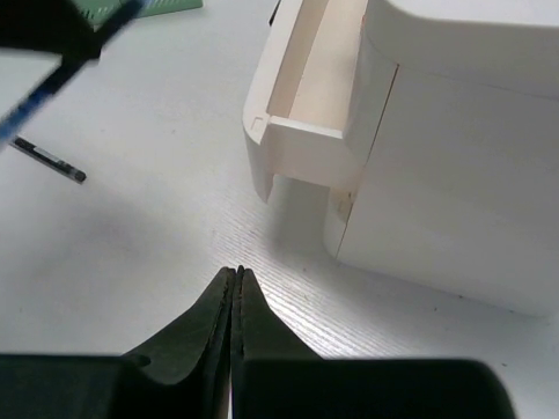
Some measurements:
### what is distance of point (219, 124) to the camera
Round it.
Close to 43 cm.

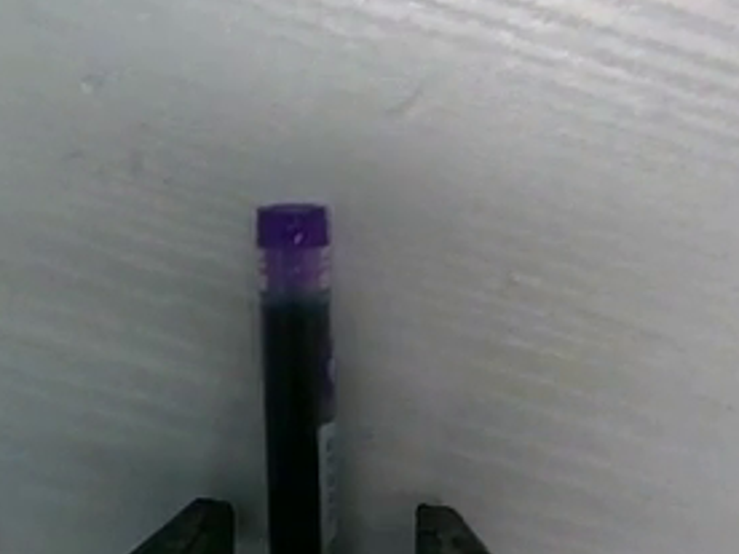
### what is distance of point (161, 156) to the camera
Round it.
Close to 14 cm.

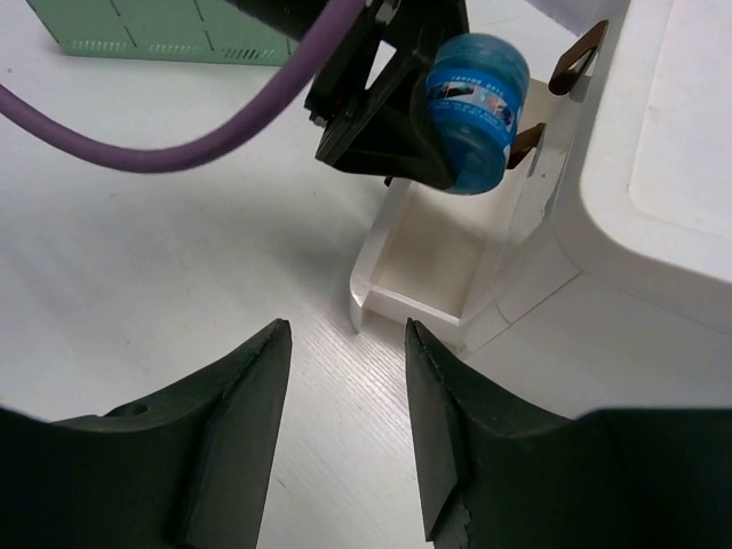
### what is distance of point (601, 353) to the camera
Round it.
Close to 21 cm.

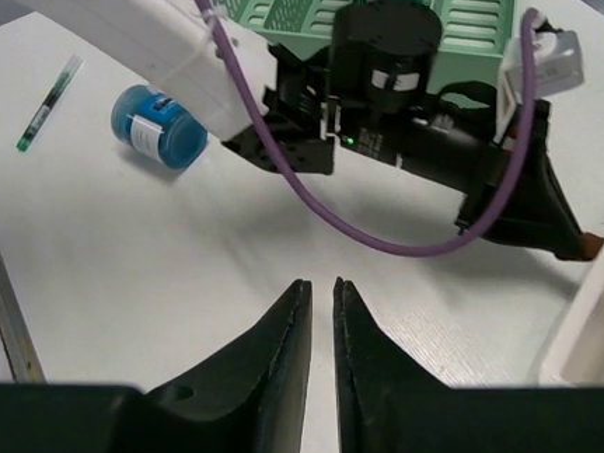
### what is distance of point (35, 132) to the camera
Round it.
Close to 63 cm.

